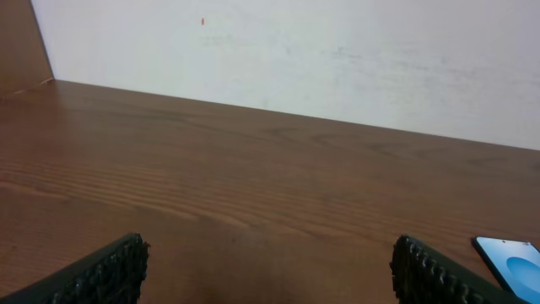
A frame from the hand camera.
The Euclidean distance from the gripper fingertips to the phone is 36.8 cm.
